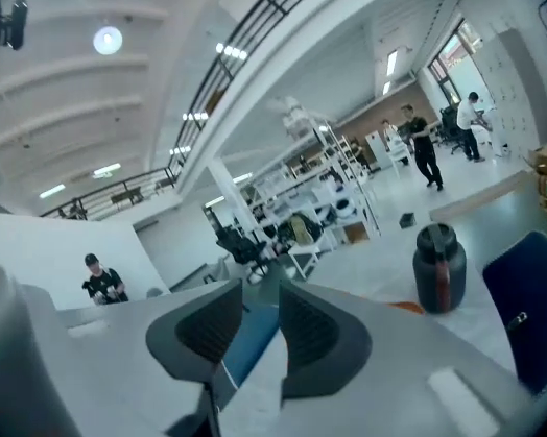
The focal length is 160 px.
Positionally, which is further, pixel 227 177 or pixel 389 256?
pixel 227 177

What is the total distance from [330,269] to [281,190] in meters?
1.769

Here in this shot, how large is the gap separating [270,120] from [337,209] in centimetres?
253.8

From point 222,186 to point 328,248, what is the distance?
7.270 feet

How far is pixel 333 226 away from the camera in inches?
82.78

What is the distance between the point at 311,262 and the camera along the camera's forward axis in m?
2.160

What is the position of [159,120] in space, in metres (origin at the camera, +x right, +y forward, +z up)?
(-3.405, 3.497, 2.884)

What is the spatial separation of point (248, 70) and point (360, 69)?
2.531 m

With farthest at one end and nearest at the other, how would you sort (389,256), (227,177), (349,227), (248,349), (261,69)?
1. (227,177)
2. (349,227)
3. (261,69)
4. (389,256)
5. (248,349)

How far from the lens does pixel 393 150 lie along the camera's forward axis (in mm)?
3504

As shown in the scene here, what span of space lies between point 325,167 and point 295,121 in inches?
26.77

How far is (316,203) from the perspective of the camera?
84.35 inches

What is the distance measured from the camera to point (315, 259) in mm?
2243

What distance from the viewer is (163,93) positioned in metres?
2.815

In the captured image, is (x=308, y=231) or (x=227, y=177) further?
(x=227, y=177)

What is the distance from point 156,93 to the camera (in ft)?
9.648

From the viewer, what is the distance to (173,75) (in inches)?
95.28

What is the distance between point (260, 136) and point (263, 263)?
3.139 meters

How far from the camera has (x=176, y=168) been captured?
465.5 cm

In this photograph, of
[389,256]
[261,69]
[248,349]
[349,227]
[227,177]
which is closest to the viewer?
[248,349]

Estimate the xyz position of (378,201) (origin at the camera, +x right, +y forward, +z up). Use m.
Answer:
(2.418, 3.284, 0.344)

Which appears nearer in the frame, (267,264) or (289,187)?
(289,187)

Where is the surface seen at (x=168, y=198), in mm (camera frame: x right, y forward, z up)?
(-3203, 4221, 561)
